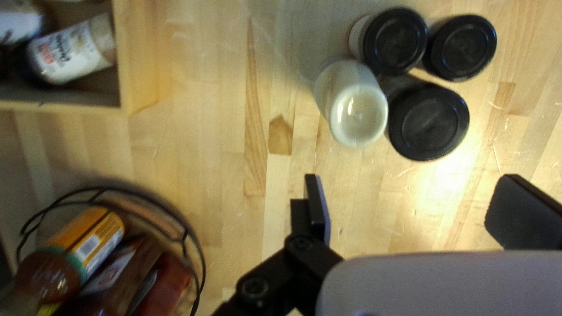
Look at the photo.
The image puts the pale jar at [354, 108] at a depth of 21 centimeters.
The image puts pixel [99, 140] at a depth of 38 centimeters.
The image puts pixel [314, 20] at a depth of 31 centimeters.
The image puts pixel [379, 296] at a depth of 7 centimeters.
